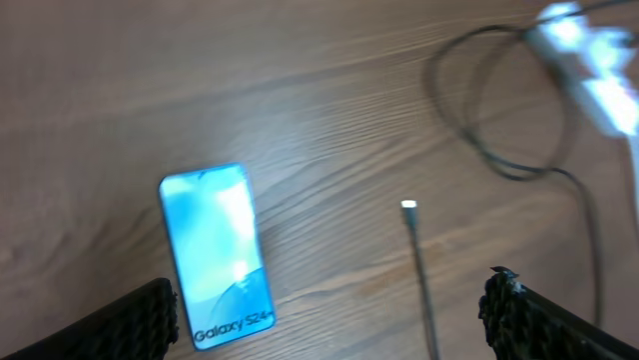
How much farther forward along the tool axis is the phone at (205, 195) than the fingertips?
188 mm
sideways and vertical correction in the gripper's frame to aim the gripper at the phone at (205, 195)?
104 mm to the left, 70 mm down
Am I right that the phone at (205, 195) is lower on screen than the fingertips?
no
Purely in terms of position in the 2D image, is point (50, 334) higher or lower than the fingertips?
lower
